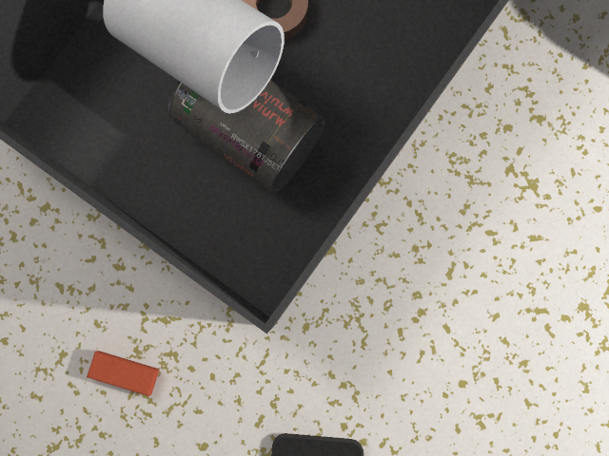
What's the distance to the block at (123, 372) from the camera position (inches)? Answer in a sentence.
The camera is separated from the block at (123, 372) by 22.1 inches.
Need depth of the mug at (203, 45) from the camera. (Unit: inches) Answer in a sentence.
In camera coordinates, the mug at (203, 45) has a depth of 17.7 inches.
What's the range from the camera to the spot at pixel (217, 48) (inches)? Answer in a sentence.
The camera sees the spot at pixel (217, 48) at a depth of 17.5 inches.
If you measured straight from the mug at (203, 45) to the block at (123, 372) with a ruler, what would you get (inches)? Answer in a sentence.
The real-world distance between the mug at (203, 45) and the block at (123, 372) is approximately 11.0 inches.
What's the distance to the spot at pixel (111, 166) from the camera position (inches)? Tell me briefly.
The spot at pixel (111, 166) sits 23.2 inches from the camera.
Give me the depth of the spot at pixel (447, 338). (Unit: inches) Answer in a sentence.
The spot at pixel (447, 338) appears at a camera distance of 22.8 inches.
Find the real distance, not the image one, between the spot at pixel (111, 166) and the spot at pixel (217, 48). (Unit: inches) Answer in a sentence.
In the real scene, the spot at pixel (111, 166) and the spot at pixel (217, 48) are separated by 7.6 inches, point to point.
Estimate depth: the spot at pixel (41, 31). (Unit: inches) Answer in a sentence.
The distance between the lens and the spot at pixel (41, 31) is 21.9 inches.
